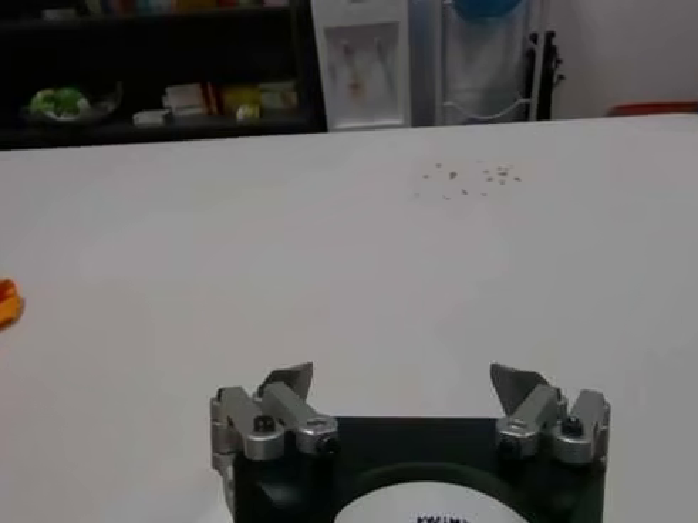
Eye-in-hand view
Q: I want to know how far the surface at (307, 30) is from the camera.
A: Maybe 1.707 m.
Q: Report the depth value at the surface at (186, 107).
A: The depth is 1.897 m.
Q: What's the distance between the surface at (331, 83) and the surface at (643, 410)?
A: Just about 1.496 m.
Q: Give me the depth of the surface at (233, 219).
A: Depth: 0.481 m.
Q: Distance from camera: which is greater, the surface at (331, 83) or the surface at (212, 235)?
A: It would be the surface at (331, 83).
Q: How far into the scene is the surface at (697, 495), counting from the camera?
A: Roughly 0.210 m from the viewpoint.
Q: Estimate the camera's range to the surface at (643, 410).
A: Its depth is about 0.250 m.
Q: In three-dimensional space, how far apart are the surface at (307, 30) and the surface at (697, 495)?
A: About 1.802 m, straight-line.
